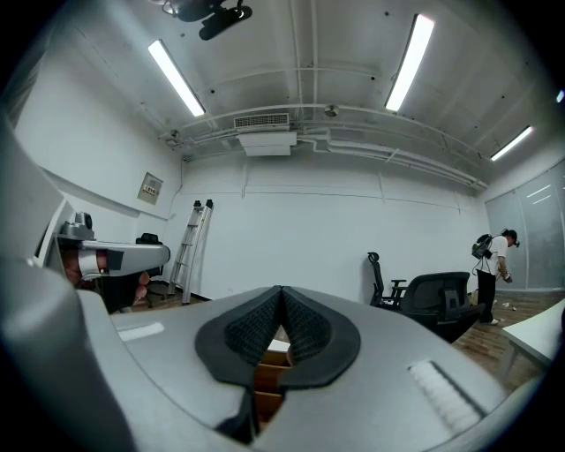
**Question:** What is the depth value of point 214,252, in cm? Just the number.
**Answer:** 460.2

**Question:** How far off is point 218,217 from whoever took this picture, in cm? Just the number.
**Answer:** 490.2

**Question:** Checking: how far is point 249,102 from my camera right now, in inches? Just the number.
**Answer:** 140.2

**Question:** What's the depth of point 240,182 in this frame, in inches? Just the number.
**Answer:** 200.4

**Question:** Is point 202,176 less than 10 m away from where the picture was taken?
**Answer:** Yes.

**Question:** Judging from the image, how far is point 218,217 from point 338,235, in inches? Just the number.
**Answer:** 169.5

